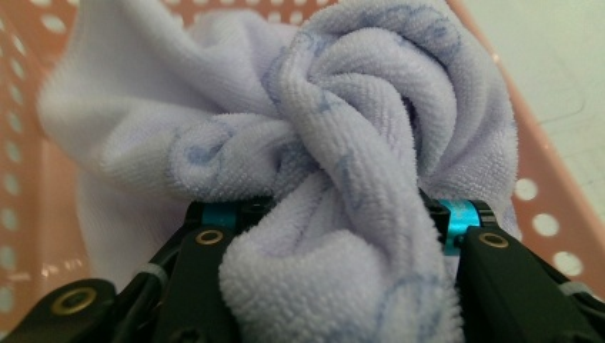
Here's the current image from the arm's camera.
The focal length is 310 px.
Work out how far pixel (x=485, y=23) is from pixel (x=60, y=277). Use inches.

Looks like 15.4 in.

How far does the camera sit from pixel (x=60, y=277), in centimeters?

Its depth is about 16.2 cm.

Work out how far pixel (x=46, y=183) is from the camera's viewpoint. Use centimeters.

Roughly 17.9 cm from the viewpoint.

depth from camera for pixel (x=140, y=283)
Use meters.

That's 0.067 m.

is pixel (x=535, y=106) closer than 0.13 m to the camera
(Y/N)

N.

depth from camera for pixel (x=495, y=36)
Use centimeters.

I'd say 29.5 cm.

